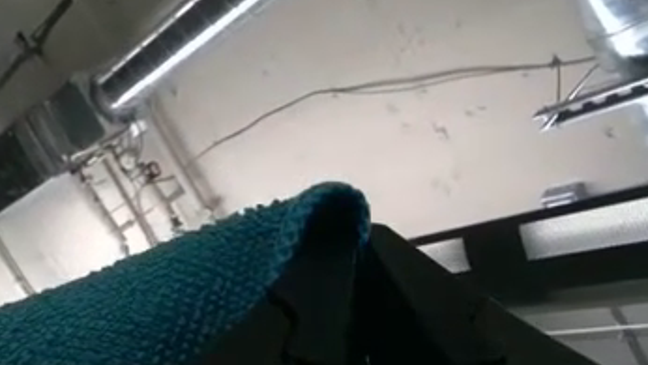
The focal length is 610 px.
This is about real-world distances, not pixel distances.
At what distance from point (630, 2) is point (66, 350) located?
4.149 ft

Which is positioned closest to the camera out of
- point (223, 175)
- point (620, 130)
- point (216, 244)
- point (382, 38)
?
point (216, 244)

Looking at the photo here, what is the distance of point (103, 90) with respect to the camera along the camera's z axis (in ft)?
7.88

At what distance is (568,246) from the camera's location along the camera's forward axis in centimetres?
109.5

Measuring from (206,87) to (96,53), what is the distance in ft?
2.37

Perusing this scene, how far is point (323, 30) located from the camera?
6.510 feet

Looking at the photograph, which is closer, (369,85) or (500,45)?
(500,45)

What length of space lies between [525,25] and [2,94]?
2938mm

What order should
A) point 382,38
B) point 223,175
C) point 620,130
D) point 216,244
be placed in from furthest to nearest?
1. point 223,175
2. point 382,38
3. point 620,130
4. point 216,244

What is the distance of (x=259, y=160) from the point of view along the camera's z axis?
2.45 metres

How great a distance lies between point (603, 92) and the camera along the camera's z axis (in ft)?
3.85

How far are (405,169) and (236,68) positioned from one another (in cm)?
74.4

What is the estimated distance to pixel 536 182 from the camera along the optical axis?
185.3cm

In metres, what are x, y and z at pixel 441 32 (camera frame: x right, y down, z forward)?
(0.341, -0.440, 1.768)

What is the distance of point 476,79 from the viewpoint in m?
1.78

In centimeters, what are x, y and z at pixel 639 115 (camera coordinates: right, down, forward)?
(64.3, -13.9, 125.0)

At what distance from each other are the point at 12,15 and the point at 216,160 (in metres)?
1.40

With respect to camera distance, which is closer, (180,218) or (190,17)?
(190,17)

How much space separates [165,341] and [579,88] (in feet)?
5.55

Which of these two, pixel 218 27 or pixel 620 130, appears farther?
pixel 218 27

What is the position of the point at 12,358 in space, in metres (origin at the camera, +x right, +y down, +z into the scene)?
(-0.050, 0.028, 0.097)

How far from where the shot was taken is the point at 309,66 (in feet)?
6.85

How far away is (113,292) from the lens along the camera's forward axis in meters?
0.10
